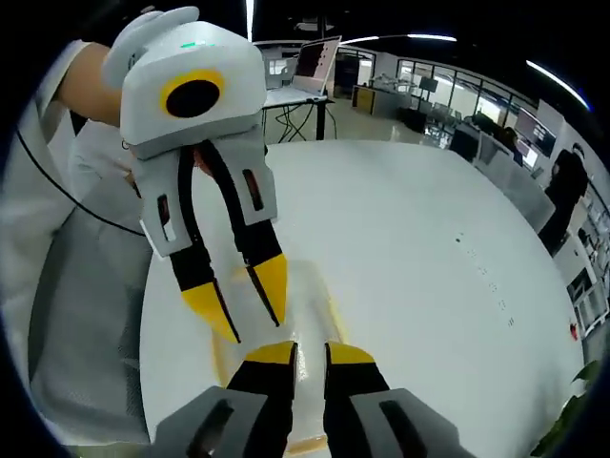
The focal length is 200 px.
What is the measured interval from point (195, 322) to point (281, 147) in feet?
1.759

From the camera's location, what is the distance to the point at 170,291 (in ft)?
0.812

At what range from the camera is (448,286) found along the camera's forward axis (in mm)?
265

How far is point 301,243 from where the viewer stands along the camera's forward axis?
0.315m

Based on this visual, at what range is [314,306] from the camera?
0.813 ft

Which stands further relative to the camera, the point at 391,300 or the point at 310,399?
the point at 391,300

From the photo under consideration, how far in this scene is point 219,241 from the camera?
1.030 ft

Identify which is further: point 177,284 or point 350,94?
point 350,94

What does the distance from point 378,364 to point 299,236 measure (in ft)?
0.737

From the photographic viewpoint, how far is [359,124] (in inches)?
132.74

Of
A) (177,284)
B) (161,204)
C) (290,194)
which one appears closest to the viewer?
(161,204)

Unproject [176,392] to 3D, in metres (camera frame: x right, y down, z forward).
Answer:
(-0.157, 0.181, 0.156)

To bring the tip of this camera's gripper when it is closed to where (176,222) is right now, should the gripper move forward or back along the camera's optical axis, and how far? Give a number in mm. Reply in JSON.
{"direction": "back", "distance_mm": 30}

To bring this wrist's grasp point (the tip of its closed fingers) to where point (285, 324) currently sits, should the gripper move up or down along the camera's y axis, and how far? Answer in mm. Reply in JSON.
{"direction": "down", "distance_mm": 43}

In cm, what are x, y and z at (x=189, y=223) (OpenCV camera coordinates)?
(-6.9, -1.2, 10.4)

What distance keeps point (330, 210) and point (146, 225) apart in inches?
12.53

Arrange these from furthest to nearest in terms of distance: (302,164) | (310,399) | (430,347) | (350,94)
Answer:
(350,94) > (302,164) > (430,347) > (310,399)

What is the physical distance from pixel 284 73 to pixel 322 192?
5913 millimetres

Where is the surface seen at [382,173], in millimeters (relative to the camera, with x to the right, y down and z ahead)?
(203, -188, 481)

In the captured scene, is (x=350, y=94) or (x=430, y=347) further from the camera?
(x=350, y=94)

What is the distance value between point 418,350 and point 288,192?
14.41 inches

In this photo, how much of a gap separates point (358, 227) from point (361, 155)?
327 mm

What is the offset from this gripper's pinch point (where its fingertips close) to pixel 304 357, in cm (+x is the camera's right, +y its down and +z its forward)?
(-1.3, 7.4, 7.7)

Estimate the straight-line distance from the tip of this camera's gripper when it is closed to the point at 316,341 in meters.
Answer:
0.108

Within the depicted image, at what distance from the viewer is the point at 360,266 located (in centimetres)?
29.0

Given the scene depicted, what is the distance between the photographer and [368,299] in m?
0.256

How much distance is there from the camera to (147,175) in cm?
8.5
